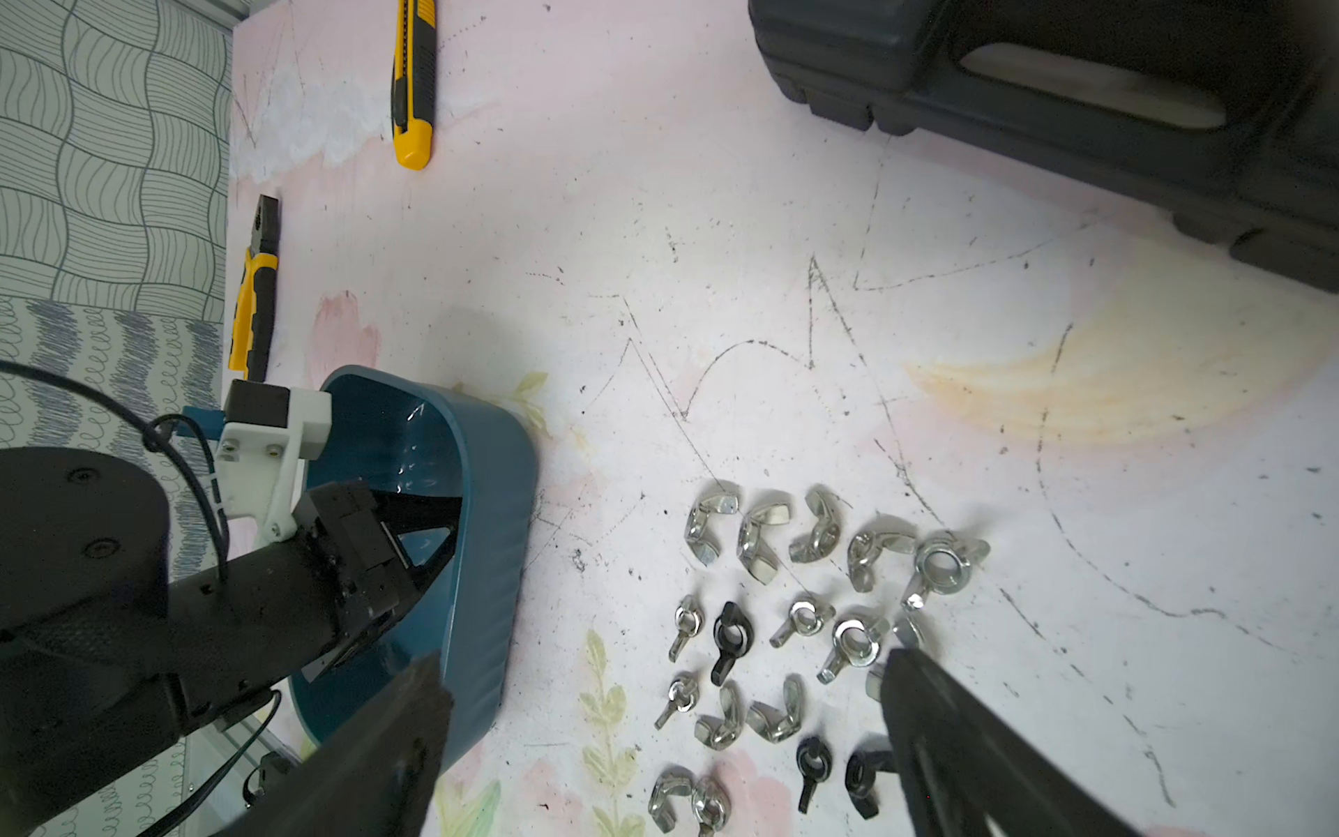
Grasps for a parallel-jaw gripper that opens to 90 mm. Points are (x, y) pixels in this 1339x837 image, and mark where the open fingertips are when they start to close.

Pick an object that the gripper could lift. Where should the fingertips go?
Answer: [[710, 577], [736, 694]]

